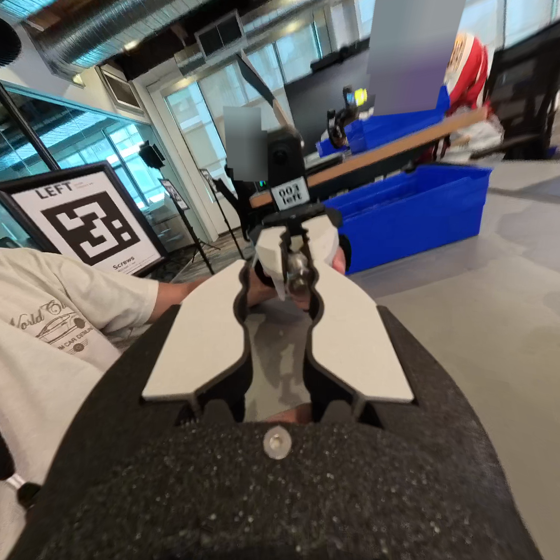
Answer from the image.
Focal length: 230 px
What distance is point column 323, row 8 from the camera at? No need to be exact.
Around 371 centimetres.
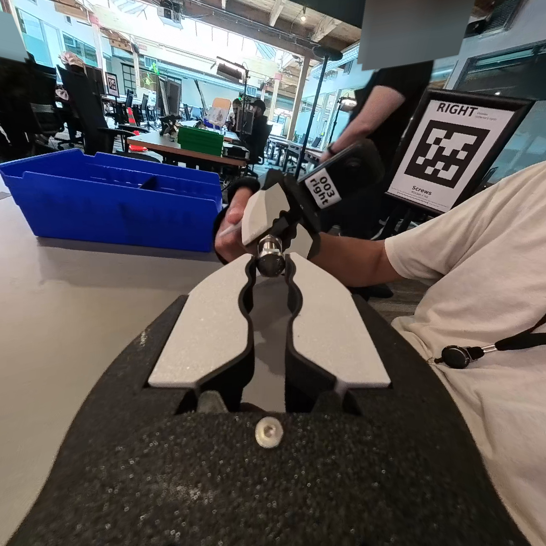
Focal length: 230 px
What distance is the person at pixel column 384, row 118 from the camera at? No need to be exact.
Around 90 centimetres.
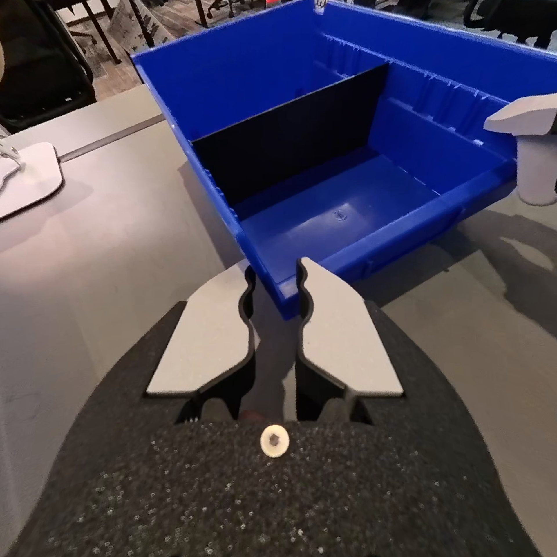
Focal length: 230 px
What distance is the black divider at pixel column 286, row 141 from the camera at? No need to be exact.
Around 22 centimetres.
